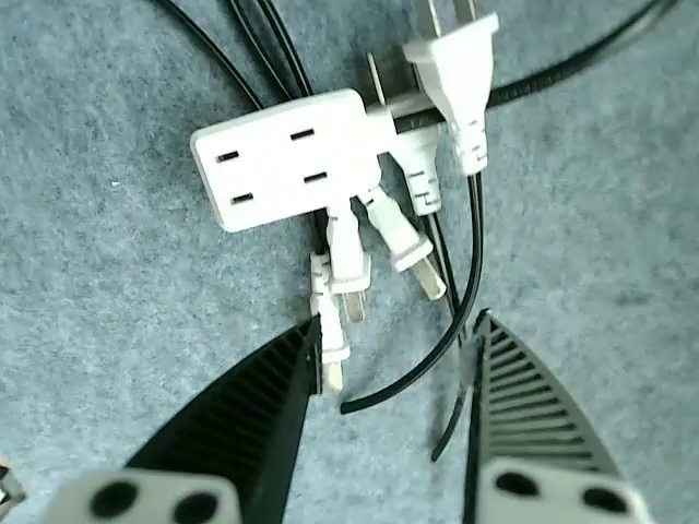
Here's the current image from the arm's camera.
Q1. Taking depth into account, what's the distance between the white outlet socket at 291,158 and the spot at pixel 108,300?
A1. around 11.1 cm

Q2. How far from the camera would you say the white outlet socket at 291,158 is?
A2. around 13.7 cm

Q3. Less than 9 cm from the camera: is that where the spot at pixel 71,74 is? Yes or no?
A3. no

